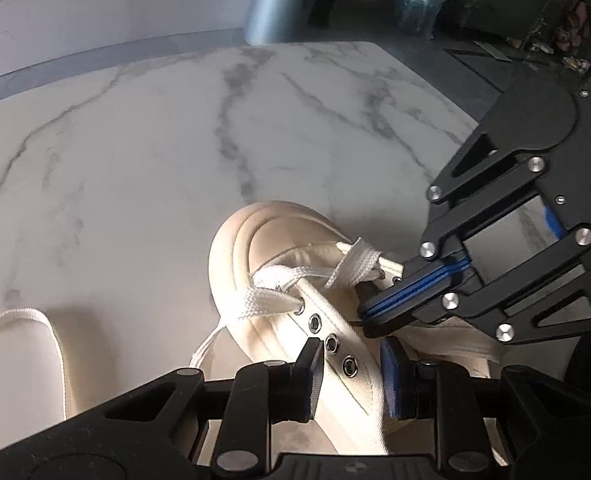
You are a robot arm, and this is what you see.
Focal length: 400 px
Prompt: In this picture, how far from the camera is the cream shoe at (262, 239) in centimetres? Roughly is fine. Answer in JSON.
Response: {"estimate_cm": 22}

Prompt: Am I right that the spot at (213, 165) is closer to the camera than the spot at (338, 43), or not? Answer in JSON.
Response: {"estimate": true}

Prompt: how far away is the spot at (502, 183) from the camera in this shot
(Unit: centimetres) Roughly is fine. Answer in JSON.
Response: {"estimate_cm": 15}

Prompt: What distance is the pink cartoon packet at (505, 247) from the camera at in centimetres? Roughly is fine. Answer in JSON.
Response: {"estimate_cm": null}

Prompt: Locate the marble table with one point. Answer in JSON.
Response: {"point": [135, 165]}

